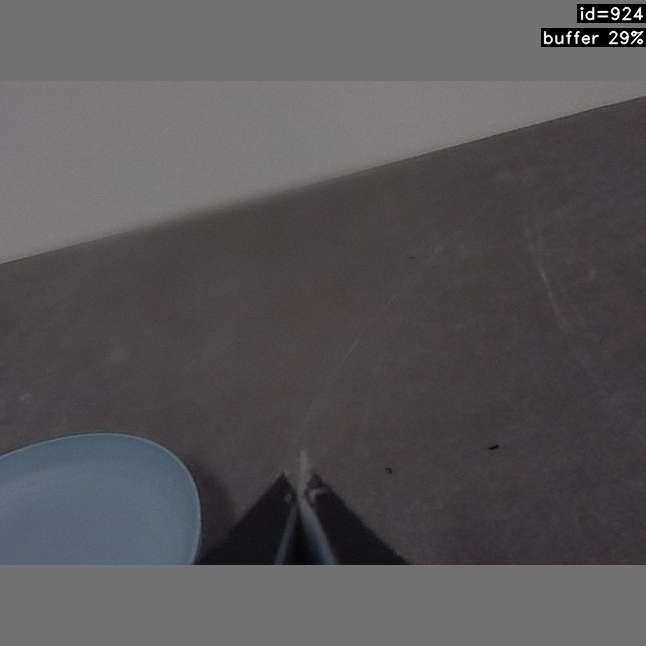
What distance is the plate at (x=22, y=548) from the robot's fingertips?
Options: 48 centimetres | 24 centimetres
24 centimetres
